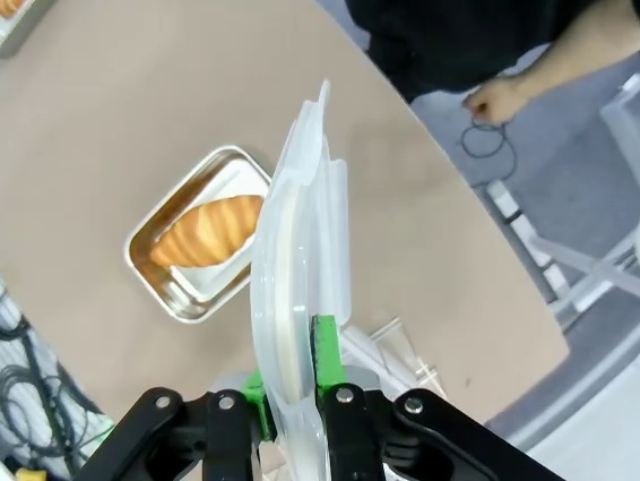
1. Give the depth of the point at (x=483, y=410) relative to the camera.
The point at (x=483, y=410) sits about 50.2 cm away.
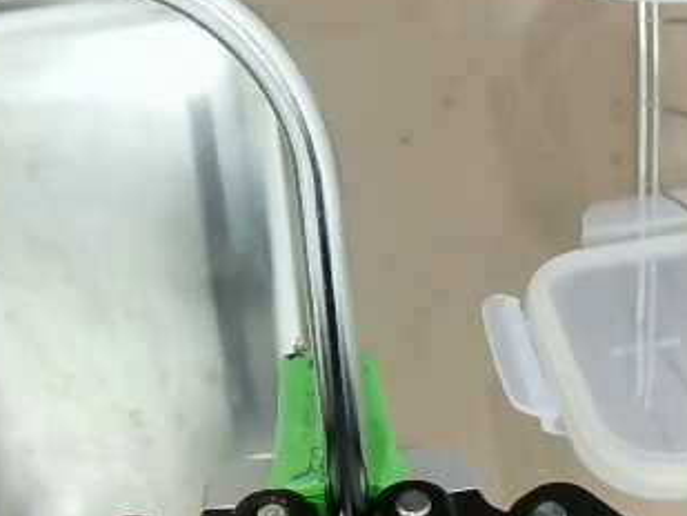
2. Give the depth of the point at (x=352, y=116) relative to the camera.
The point at (x=352, y=116) sits about 37.0 cm away.
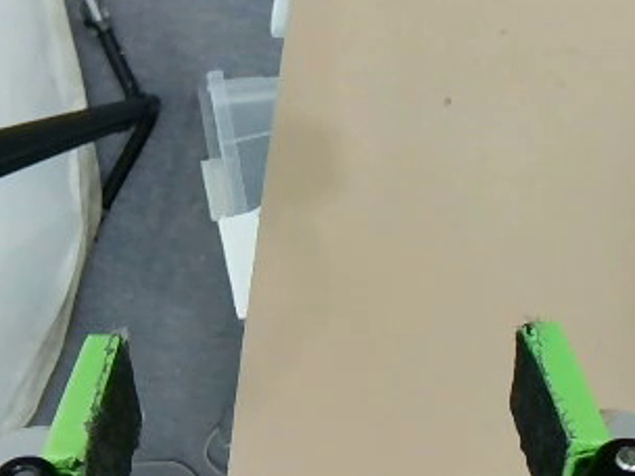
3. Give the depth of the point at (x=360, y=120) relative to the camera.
The point at (x=360, y=120) sits about 33.3 cm away.
